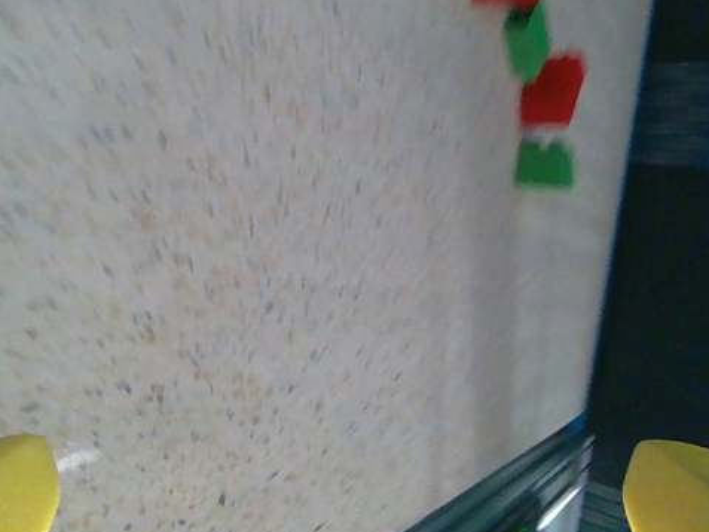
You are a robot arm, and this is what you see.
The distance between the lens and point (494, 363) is 17.0 inches.
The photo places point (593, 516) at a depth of 29.6 inches.
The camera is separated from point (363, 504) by 11.8 inches.
